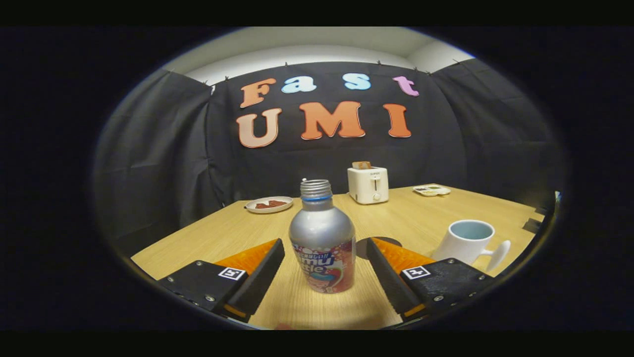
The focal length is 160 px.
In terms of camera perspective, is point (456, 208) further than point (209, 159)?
No

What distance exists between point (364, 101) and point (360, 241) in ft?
3.014

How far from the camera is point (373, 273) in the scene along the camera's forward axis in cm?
16.7

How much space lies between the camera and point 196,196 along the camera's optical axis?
582mm

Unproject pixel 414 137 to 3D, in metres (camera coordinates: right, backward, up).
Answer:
(0.548, -0.819, 0.366)

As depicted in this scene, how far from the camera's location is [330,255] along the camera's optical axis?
10.5 centimetres

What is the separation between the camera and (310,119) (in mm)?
740

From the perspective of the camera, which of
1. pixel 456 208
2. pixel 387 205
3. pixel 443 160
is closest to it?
pixel 456 208

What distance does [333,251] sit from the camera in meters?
0.106

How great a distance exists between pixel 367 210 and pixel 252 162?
2.093ft

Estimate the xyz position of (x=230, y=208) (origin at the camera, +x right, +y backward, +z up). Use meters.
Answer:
(-0.402, -0.558, -0.152)

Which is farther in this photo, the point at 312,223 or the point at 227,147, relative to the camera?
the point at 227,147

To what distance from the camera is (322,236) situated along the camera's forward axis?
0.105 metres

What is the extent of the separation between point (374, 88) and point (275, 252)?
3.684 feet

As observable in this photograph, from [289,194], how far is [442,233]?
0.728 meters

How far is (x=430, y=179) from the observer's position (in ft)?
2.908

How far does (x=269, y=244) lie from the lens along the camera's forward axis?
0.403 ft
